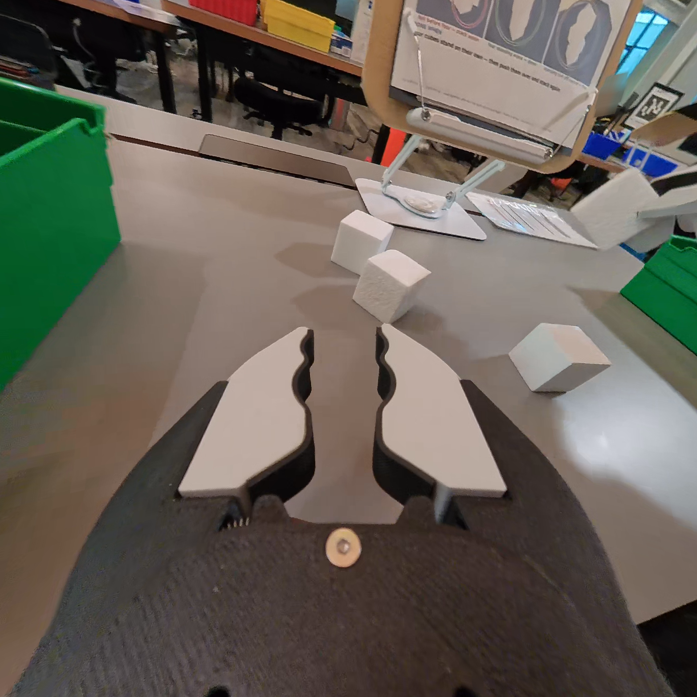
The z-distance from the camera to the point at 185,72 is 3407 millimetres.
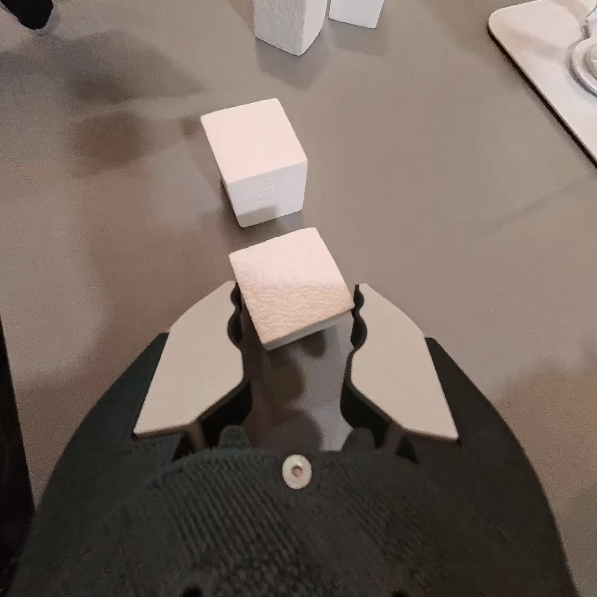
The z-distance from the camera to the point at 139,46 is 219 millimetres.
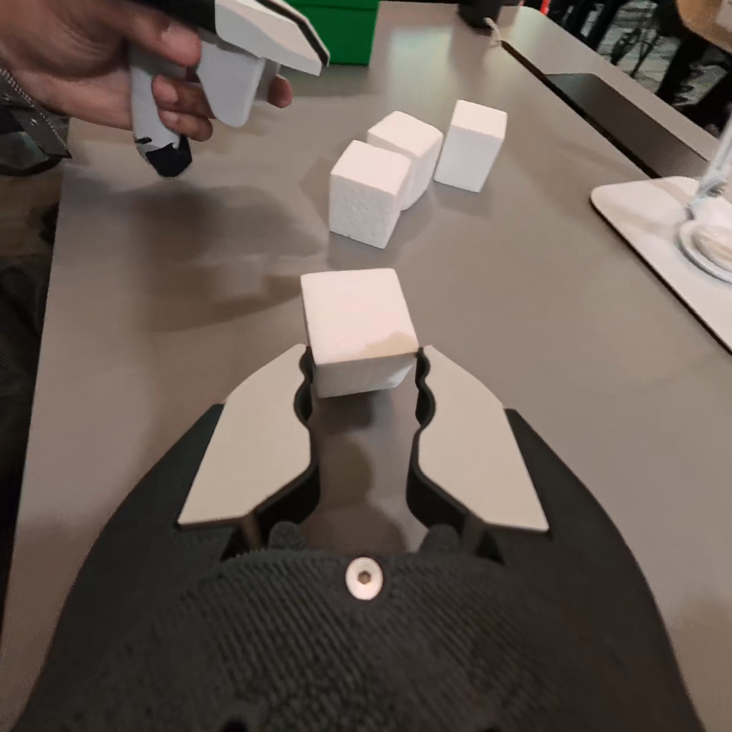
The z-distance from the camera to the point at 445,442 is 82 millimetres.
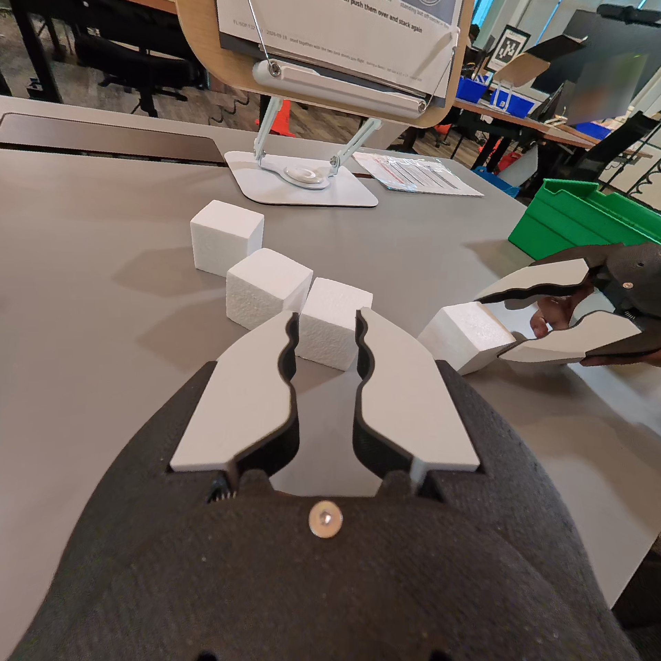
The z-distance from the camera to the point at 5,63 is 2171 millimetres.
